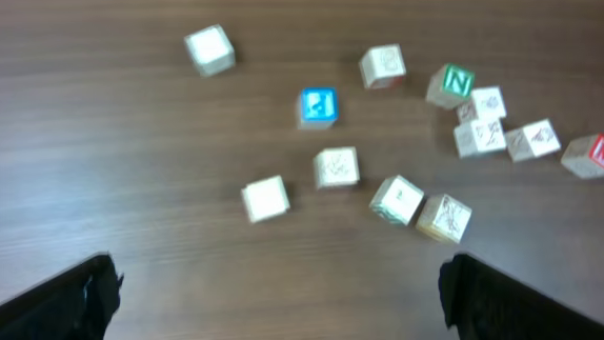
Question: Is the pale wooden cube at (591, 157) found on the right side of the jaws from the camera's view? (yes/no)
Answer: yes

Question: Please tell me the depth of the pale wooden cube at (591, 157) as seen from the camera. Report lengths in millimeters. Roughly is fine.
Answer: Somewhere near 321 millimetres.

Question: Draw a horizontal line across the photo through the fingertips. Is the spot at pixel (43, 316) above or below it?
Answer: The spot at pixel (43, 316) appears below the fingertips in the photo.

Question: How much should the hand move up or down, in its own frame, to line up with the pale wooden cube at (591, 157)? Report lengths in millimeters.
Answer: Go 74 millimetres down.

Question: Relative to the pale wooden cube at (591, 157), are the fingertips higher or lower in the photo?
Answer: The fingertips are lower in the photo.

